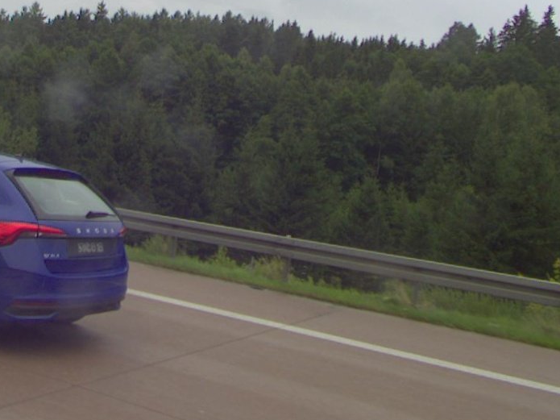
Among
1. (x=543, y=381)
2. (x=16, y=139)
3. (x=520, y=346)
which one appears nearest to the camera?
(x=543, y=381)

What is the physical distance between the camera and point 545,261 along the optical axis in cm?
5260

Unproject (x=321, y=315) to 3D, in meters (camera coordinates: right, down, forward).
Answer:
(0.46, 1.26, 10.30)

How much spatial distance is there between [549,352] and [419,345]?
2.00m

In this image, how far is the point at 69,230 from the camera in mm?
5456

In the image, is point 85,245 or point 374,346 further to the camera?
point 374,346

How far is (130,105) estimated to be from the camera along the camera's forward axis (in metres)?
58.5

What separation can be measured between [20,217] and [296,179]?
55571 millimetres

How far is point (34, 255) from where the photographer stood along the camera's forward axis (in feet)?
17.9

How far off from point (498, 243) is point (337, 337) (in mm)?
43220

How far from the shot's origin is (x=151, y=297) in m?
5.21

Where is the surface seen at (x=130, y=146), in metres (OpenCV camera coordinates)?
(-11.01, -4.45, 57.39)

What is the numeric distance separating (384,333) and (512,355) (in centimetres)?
136

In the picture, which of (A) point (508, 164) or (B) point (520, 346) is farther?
(A) point (508, 164)

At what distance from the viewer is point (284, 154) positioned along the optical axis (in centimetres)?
5963

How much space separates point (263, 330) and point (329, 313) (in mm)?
2045

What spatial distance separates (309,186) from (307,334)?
5286cm

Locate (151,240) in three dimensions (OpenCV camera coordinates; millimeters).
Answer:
(-871, 201, 5302)

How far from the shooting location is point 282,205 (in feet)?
195

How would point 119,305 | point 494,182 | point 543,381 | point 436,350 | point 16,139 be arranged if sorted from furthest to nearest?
point 16,139 > point 494,182 > point 436,350 > point 543,381 > point 119,305

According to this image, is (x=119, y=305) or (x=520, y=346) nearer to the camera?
(x=119, y=305)

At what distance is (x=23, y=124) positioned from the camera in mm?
58047

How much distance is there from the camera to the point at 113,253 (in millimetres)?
5274
